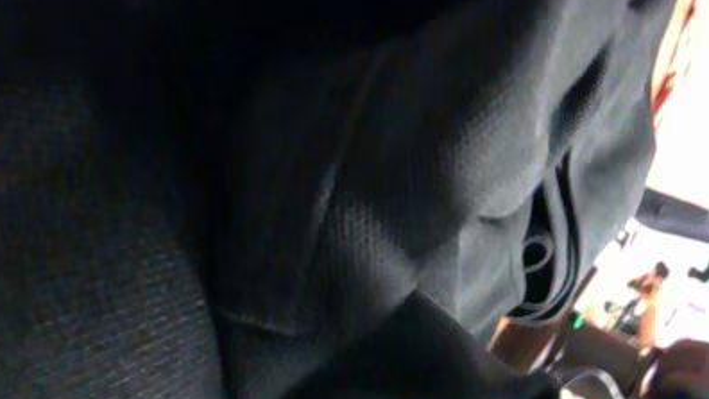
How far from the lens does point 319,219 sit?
0.243 feet

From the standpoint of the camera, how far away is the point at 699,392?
431 mm

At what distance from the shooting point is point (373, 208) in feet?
0.251

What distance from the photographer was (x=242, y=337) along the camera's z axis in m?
0.076

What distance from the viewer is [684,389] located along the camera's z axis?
435 millimetres

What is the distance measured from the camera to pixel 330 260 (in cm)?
7.5

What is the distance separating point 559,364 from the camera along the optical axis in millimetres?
480

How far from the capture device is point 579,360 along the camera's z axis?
475 millimetres

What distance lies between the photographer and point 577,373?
0.472 metres
